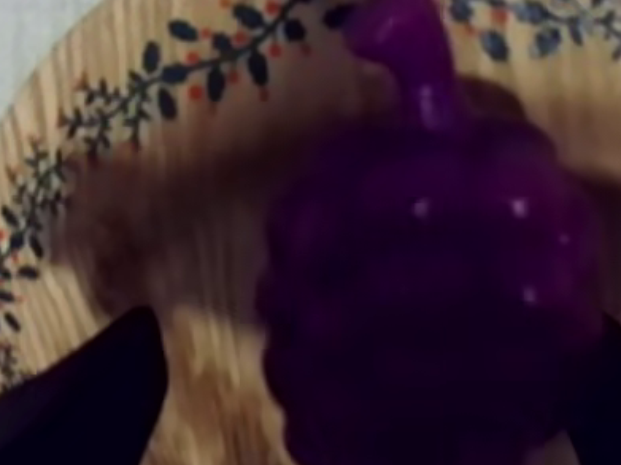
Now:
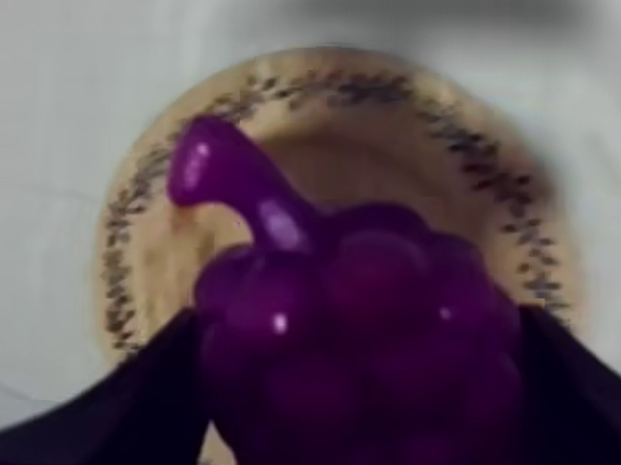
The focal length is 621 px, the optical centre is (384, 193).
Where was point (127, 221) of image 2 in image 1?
[10, 294]
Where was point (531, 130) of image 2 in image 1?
out of view
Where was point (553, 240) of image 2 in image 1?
out of view
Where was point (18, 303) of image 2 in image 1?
out of view
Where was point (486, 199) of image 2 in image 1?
out of view
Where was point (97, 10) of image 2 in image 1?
out of view
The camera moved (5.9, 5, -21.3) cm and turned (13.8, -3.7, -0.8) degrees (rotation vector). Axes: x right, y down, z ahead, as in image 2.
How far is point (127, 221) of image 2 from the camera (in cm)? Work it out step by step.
Same point in image 1: (10, 294)
Lens distortion: too large to triangulate
Estimated depth: about 36.9 cm
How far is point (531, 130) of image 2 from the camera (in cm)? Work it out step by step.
Same point in image 1: out of view, so can't triangulate
Estimated depth: about 32.5 cm
